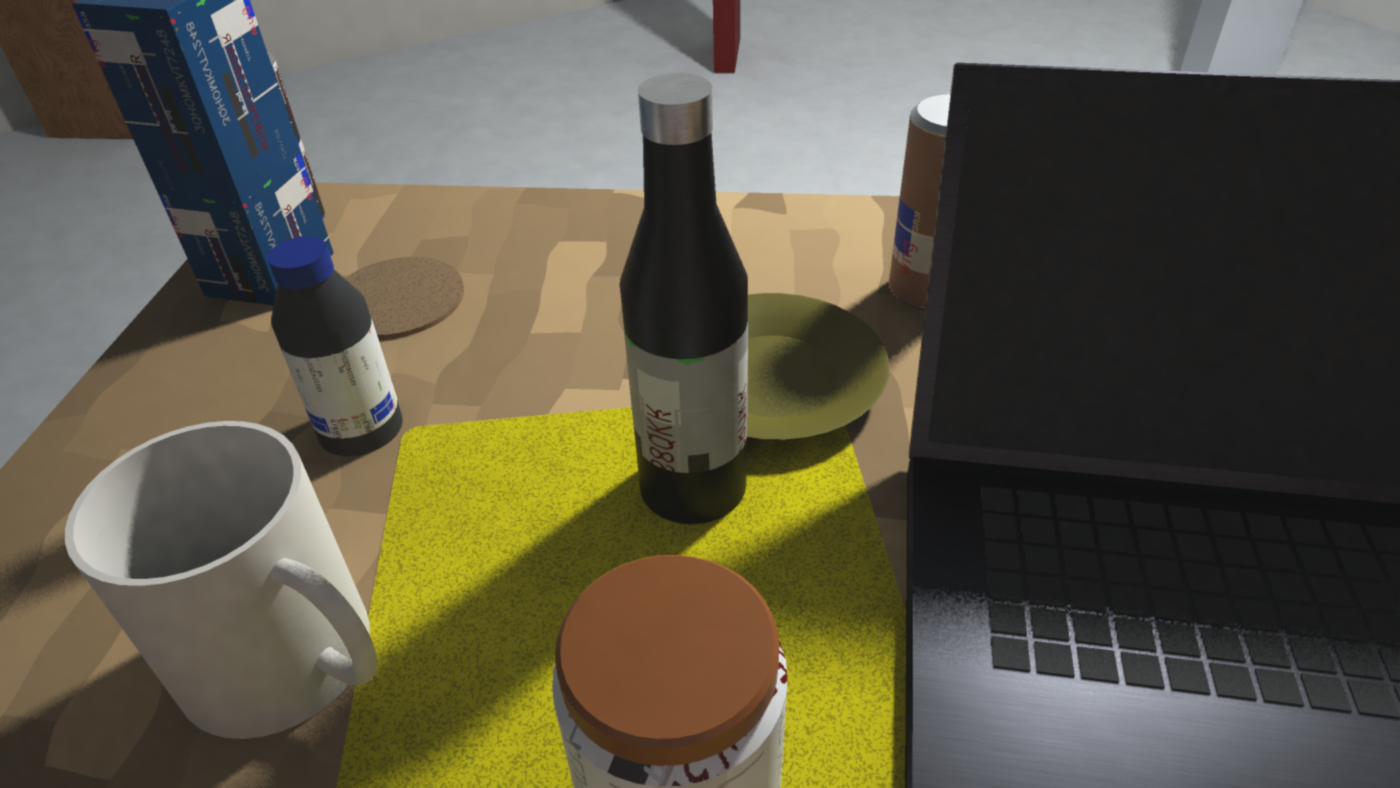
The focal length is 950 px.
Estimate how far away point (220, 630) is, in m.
0.376
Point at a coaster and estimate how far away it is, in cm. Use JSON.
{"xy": [408, 294], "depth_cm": 67.4}
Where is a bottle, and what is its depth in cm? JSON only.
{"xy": [685, 315], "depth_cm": 42.1}
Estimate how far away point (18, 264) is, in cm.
184.5
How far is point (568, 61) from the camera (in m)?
2.519
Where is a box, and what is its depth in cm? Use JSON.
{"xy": [208, 133], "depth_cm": 58.7}
